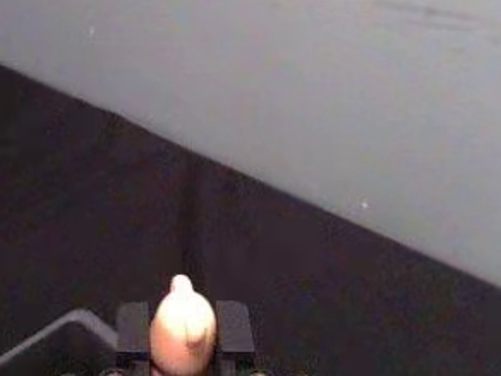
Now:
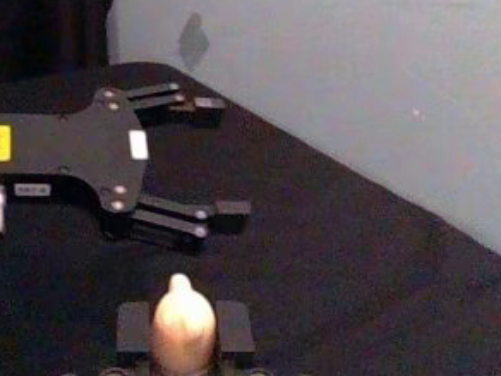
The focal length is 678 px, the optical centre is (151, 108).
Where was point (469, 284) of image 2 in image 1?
[131, 165]
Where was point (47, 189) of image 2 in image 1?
out of view
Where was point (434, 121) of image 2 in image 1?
[105, 36]
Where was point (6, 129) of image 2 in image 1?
out of view
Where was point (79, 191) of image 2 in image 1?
out of view
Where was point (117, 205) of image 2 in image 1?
out of view
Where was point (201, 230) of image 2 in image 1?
out of view
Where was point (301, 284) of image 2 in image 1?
out of view
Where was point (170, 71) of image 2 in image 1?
out of view
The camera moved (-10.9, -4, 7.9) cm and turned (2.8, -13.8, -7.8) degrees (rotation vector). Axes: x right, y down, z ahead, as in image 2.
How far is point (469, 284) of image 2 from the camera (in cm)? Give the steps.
In image 1: (131, 165)
Lens distortion: small
Without the rotation = (131, 165) rotated by (-2.8, 13.8, 7.8) degrees = (286, 208)
Shift in x = 286 - 469 = -183 px
Pixels from centre = 286 - 151 = 135 px
Depth = (focal length × move right - pixels from centre × move ahead) / shift = (678 × (-10.9) - 135 × 7.9) / (-183) = (-7390.2 - 1066.5) / (-183) = -8456.7 / (-183) = 46.2 cm
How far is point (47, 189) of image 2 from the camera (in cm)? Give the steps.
In image 1: out of view, so can't triangulate
Depth ≈ 34.4 cm
